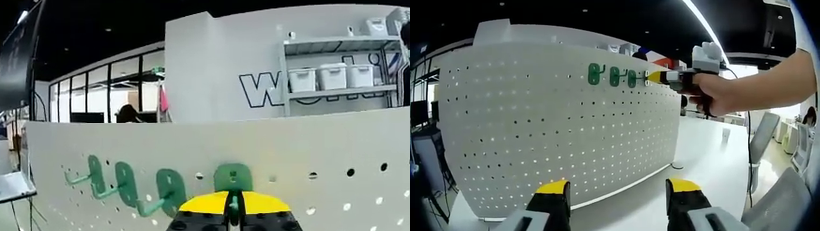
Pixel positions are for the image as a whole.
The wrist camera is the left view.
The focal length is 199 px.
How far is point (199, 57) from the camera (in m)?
2.711
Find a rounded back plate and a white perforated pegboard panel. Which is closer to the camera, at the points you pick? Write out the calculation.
Rounded back plate: pixel (233, 178), depth ≈ 12.1 cm
White perforated pegboard panel: pixel (371, 188), depth ≈ 9.9 cm
Compare the depths: 9.9 < 12.1
Answer: white perforated pegboard panel
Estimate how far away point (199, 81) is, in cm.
268.3
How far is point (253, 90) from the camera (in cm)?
261.3
